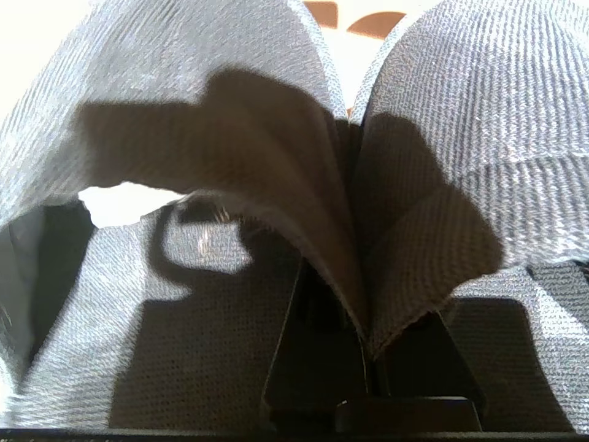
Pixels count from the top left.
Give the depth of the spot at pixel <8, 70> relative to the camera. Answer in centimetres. Looking through the camera, the spot at pixel <8, 70> is about 45.8 centimetres away.
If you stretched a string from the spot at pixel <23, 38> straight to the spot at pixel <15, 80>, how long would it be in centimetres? distance from the spot at pixel <23, 38> to the spot at pixel <15, 80> is roughly 4.7 centimetres
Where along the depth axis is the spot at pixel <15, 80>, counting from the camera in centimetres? From the viewpoint of this photo, the spot at pixel <15, 80> is 46.1 centimetres away.
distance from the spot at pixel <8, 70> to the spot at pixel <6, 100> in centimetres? Measured point to point, the spot at pixel <8, 70> and the spot at pixel <6, 100> are 3.5 centimetres apart.
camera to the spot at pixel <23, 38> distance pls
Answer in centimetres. In camera coordinates, the spot at pixel <23, 38> has a depth of 44.6 centimetres.
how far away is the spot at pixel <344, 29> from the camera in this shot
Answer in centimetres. In this image, the depth of the spot at pixel <344, 29> is roughly 41.5 centimetres.
